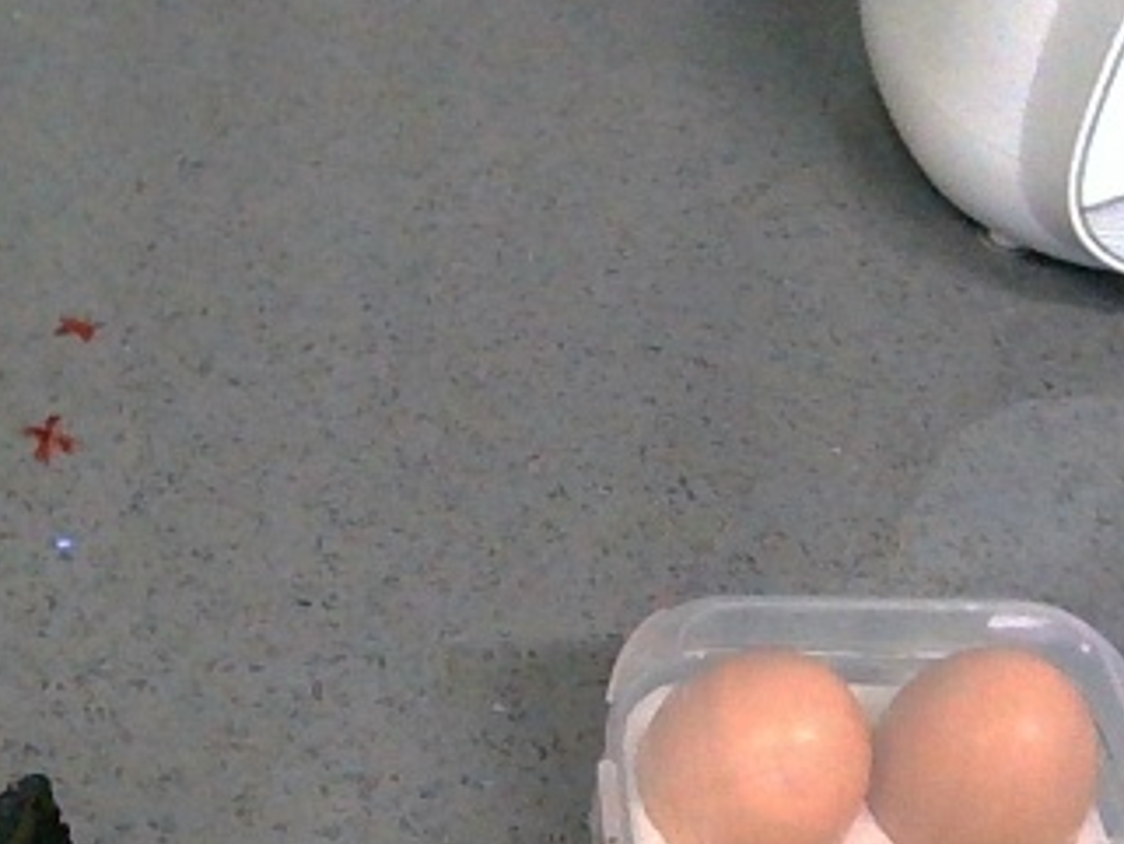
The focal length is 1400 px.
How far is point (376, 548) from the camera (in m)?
0.347
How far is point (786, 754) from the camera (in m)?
0.244
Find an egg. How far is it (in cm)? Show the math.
Pixel: (758, 747)
Edge pixels: (635, 758), (870, 758)
Apparent span = 870 - 635 = 235 px
Actual span ≈ 4.2 cm
Distance from the camera = focal length * actual span / apparent span = 1400 * 4.2 / 235 = 25.0 cm
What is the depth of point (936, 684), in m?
0.264
